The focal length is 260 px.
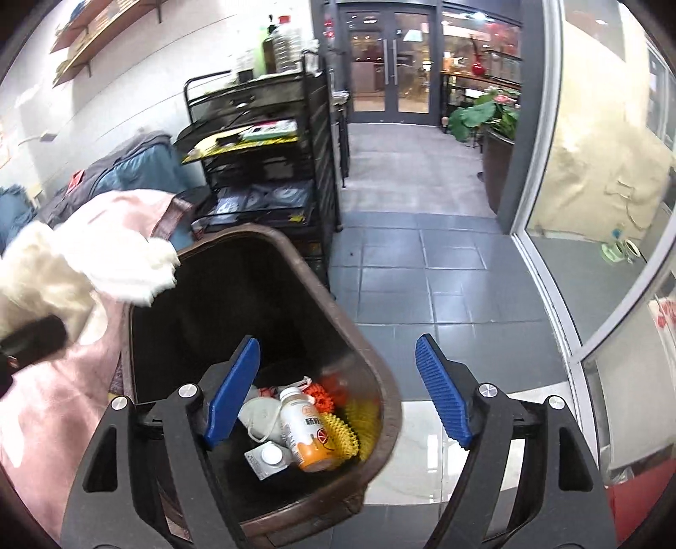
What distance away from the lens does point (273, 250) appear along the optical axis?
288 mm

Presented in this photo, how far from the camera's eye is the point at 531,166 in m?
0.923

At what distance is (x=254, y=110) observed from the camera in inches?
21.30

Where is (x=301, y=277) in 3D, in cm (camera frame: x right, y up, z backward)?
(-3.5, -0.4, -24.1)

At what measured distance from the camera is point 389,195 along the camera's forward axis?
1855 mm

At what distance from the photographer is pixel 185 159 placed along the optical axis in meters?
0.528

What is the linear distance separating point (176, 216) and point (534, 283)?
4.529 feet

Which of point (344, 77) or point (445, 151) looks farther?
point (344, 77)

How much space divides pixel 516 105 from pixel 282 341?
231.0cm

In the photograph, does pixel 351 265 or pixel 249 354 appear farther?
pixel 351 265

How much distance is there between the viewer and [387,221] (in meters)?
1.431

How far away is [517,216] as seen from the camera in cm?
113.9

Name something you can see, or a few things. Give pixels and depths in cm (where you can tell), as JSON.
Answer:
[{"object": "brown bin", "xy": [372, 427]}, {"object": "grey tiled floor", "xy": [422, 270], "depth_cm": 112.6}]

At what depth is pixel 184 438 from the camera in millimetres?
50

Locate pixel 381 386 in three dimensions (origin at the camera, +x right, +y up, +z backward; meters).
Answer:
(0.028, -0.076, -0.161)

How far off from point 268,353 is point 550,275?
1.196 meters

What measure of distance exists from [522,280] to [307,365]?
3.574 ft
